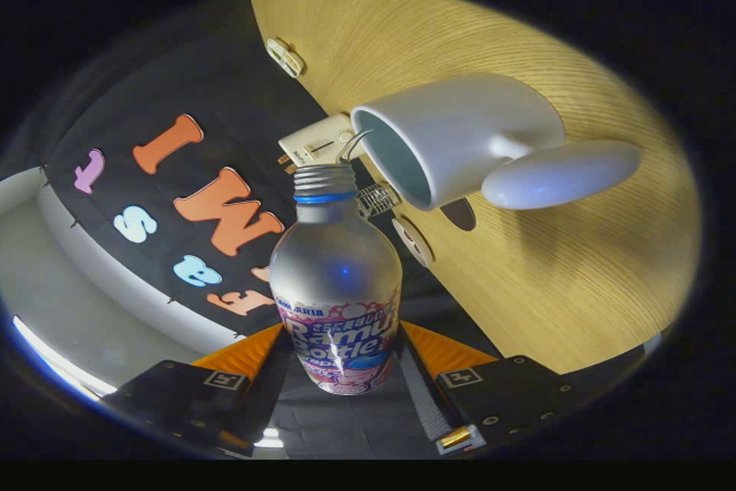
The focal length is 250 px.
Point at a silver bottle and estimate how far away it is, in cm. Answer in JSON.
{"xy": [337, 275], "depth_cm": 9.9}
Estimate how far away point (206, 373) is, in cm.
7.3
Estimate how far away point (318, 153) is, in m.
0.48
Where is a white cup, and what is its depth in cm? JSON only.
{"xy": [450, 139], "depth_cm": 9.0}
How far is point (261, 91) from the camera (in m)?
0.60
